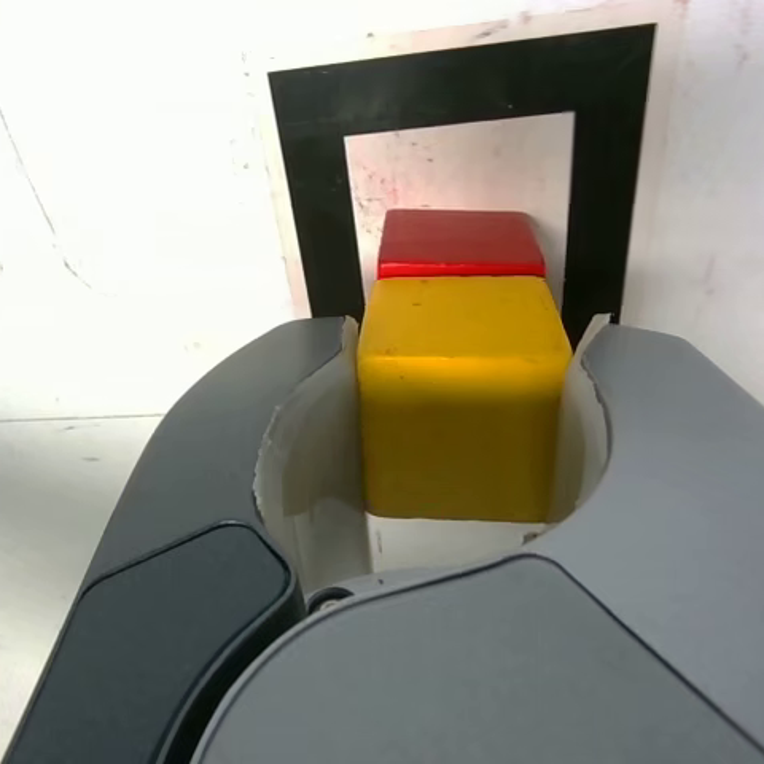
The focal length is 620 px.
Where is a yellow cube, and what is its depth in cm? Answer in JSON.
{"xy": [462, 354], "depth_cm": 11.4}
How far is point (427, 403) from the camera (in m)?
0.115
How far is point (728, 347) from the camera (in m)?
0.195
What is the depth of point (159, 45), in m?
0.162
